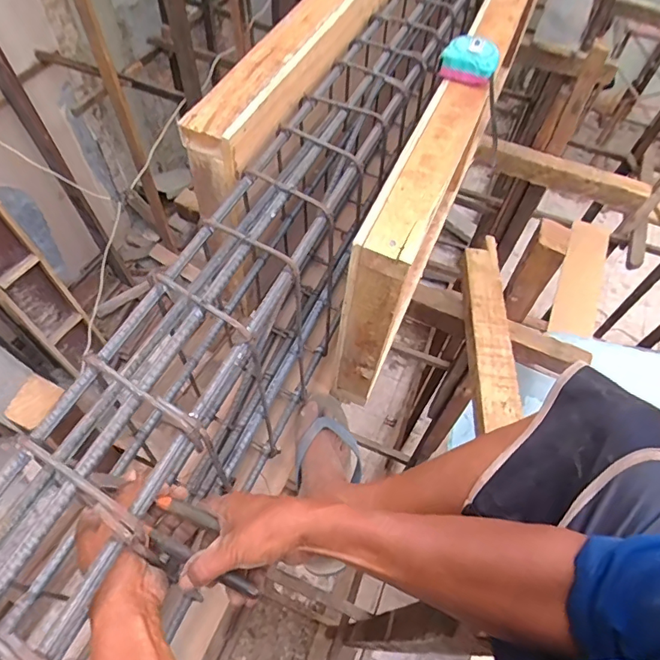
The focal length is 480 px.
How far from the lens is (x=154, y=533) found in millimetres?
444

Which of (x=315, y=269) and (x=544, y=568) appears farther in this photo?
(x=315, y=269)

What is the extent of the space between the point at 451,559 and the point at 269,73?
2.091 ft

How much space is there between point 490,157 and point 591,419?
36.65 inches

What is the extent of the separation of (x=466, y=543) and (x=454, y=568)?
0.072ft

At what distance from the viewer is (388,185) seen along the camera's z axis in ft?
1.887

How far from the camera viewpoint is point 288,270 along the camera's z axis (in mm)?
535

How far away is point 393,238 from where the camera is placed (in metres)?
0.538

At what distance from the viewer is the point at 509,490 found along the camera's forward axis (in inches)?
20.75

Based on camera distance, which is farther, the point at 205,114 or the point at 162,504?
the point at 205,114

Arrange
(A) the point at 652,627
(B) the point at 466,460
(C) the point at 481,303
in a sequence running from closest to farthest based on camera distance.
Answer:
(A) the point at 652,627 → (B) the point at 466,460 → (C) the point at 481,303

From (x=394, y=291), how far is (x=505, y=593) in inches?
12.70

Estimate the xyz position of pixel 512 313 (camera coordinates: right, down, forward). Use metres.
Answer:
(0.362, -0.033, 0.943)

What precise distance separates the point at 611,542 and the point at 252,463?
0.507 m

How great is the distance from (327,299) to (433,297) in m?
0.332

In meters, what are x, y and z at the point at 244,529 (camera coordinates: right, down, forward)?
(-0.077, 0.180, 0.430)

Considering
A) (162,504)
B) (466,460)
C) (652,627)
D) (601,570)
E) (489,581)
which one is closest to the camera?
(652,627)

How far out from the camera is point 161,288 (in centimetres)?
51.5

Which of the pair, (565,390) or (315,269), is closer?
(565,390)

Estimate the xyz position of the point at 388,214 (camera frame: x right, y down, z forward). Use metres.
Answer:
(0.067, -0.134, 0.551)

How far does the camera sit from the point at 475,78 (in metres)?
0.683

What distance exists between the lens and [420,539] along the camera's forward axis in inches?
15.82

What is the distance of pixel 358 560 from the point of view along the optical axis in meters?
0.419
